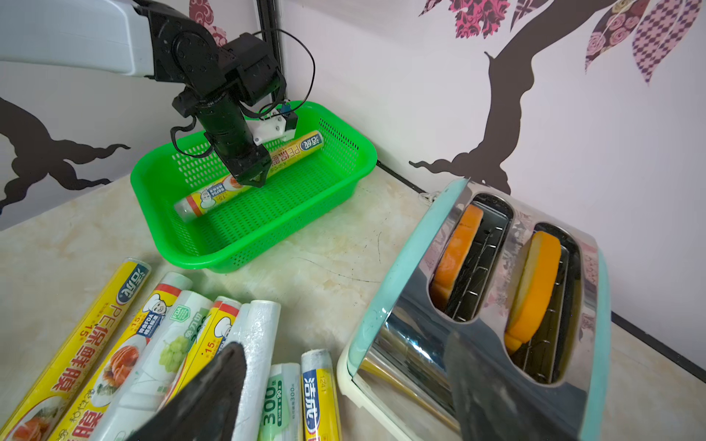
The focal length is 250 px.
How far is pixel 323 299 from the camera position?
386 mm

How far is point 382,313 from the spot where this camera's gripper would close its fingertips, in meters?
0.12

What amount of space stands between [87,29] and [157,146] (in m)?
0.45

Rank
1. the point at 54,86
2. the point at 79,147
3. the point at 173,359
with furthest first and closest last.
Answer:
the point at 79,147
the point at 54,86
the point at 173,359

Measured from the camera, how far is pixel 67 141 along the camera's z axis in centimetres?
48.2

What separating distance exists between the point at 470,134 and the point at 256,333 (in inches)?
17.81

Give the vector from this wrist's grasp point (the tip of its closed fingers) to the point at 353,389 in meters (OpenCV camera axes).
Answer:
(0.010, 0.138, 0.186)

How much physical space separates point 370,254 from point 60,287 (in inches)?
19.01

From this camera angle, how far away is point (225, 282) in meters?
0.39

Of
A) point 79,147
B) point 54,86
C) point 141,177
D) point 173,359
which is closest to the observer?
point 173,359

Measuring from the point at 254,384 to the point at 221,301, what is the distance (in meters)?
0.12

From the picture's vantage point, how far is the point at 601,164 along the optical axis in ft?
1.14

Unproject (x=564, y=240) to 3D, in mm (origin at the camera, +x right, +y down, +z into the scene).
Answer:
(217, 26, 243)

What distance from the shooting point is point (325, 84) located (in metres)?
0.63

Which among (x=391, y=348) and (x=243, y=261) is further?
(x=243, y=261)

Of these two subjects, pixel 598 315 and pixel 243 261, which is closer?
pixel 598 315

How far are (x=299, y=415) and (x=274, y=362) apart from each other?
78 mm

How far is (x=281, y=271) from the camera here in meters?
0.41

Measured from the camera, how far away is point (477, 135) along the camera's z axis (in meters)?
0.44

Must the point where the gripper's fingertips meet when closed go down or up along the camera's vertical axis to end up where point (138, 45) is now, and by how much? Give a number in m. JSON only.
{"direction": "up", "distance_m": 0.201}

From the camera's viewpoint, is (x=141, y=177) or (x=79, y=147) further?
(x=79, y=147)

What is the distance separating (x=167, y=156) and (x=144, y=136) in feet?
0.69

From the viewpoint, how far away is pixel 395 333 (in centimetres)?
19.7

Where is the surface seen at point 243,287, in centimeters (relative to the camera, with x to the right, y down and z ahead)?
(-15.9, 11.2, 39.0)

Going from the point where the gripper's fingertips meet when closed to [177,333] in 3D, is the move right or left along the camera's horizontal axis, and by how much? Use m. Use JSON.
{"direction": "left", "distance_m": 0.210}

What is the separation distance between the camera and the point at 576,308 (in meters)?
0.20

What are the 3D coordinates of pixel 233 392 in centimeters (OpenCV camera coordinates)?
(-3.8, 5.8, 8.4)
